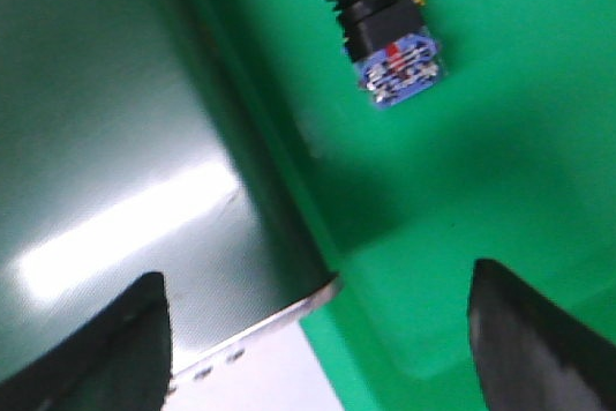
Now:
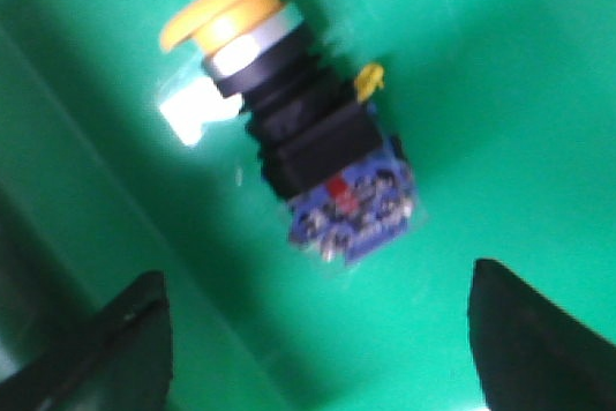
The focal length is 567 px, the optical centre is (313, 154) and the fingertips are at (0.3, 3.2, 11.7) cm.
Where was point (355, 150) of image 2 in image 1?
[405, 29]
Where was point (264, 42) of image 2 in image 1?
out of view
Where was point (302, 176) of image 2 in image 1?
[371, 41]
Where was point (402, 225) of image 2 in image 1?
[430, 81]
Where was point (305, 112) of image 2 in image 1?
[377, 2]
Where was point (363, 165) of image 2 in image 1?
[410, 39]
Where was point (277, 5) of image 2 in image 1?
out of view
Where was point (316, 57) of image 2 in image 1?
out of view
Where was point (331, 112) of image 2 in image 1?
[393, 4]
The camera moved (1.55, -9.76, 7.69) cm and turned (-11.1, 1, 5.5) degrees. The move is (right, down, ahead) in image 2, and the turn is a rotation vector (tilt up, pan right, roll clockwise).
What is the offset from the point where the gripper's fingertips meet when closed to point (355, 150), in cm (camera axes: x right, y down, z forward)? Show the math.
Match in image 1: (405, 29)
Lens distortion: small
Without the rotation = (405, 29) rotated by (11.1, -1, -5.5) degrees = (382, -101)
Parallax in y = -101 - 150 = -251 px
Pixels from centre = -101 - 154 = -255 px
Depth = (focal length * move down - pixels from centre * move ahead) / parallax = (567 * (-9.76) - (-255) * 7.69) / (-251) = (-5533.92 - (-1960.95)) / (-251) = -3572.97 / (-251) = 14.2 cm
Right of the camera = (x - centre x) * depth / focal length = (355 - 313) * 14.2 / 567 = 1.1 cm
Down from the camera = (y - centre y) * depth / focal length = (150 - 154) * 14.2 / 567 = -0.1 cm
From the fingertips = (right, down, depth) - fingertips = (1.1, -0.1, 14.2) - (0.3, 3.2, 11.7) = (0.8, -3.3, 2.5) cm
Between the fingers? no
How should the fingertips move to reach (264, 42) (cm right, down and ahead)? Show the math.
Match in image 1: out of view, so can't triangulate
Depth ≈ 13.6 cm
Right of the camera = (x - centre x) * depth / focal length = (264 - 313) * 13.6 / 567 = -1.2 cm
Down from the camera = (y - centre y) * depth / focal length = (42 - 154) * 13.6 / 567 = -2.7 cm
From the fingertips = (right, down, depth) - fingertips = (-1.2, -2.7, 13.6) - (0.3, 3.2, 11.7) = (-1.5, -5.9, 1.9) cm
Between the fingers? no
